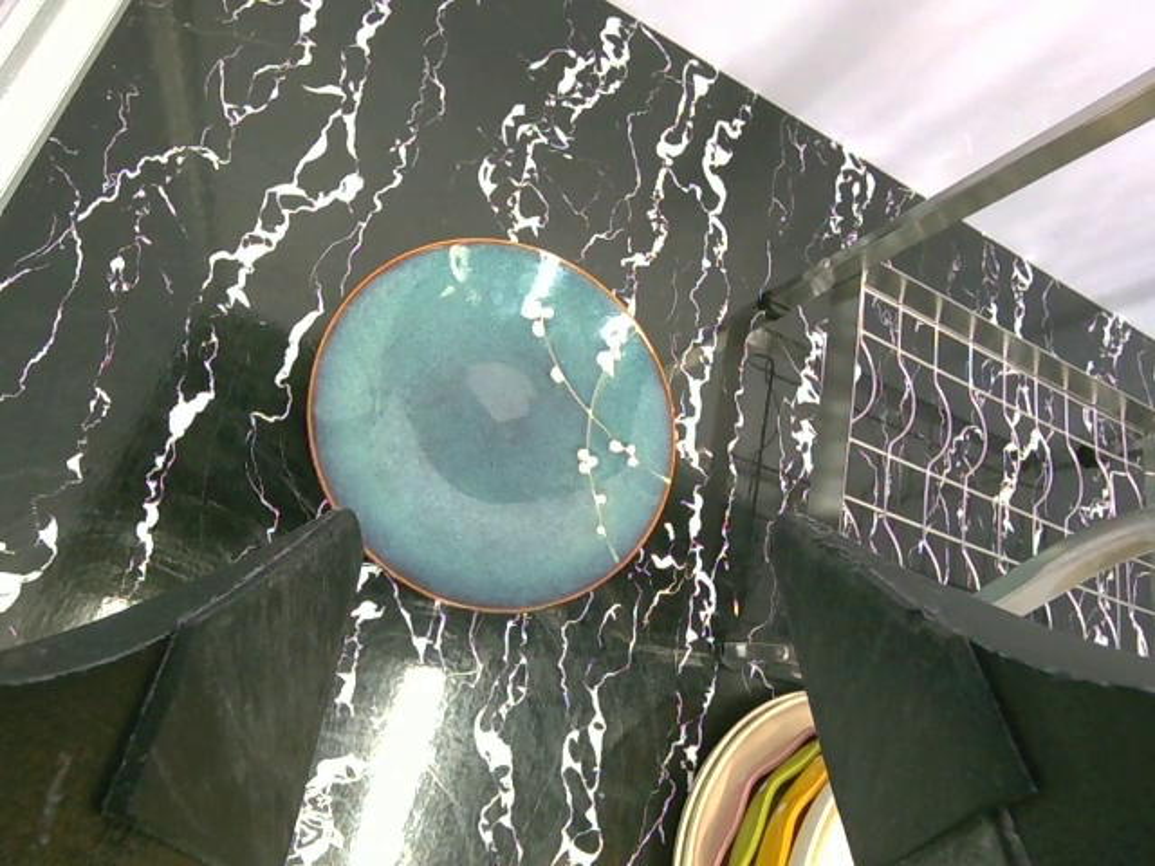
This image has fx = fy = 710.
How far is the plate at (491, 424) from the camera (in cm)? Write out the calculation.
True size ≈ 21.3 cm
Opposite edges: (377, 272), (609, 578)
Apparent size = √((609 − 377)² + (578 − 272)²) = 384 px
Distance from the camera = focal length × true size / apparent size = 710 × 21.3 / 384 = 39.4 cm
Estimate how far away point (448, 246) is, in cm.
40.2
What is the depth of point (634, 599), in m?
0.436
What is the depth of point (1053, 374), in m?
0.603
